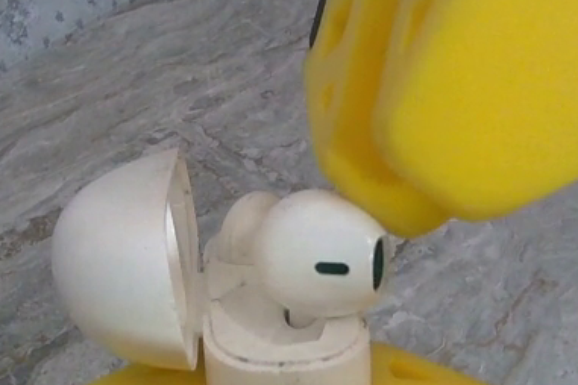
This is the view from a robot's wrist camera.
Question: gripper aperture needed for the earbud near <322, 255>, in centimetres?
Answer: 1.5 centimetres

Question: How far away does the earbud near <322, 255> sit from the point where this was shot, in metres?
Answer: 0.065 metres

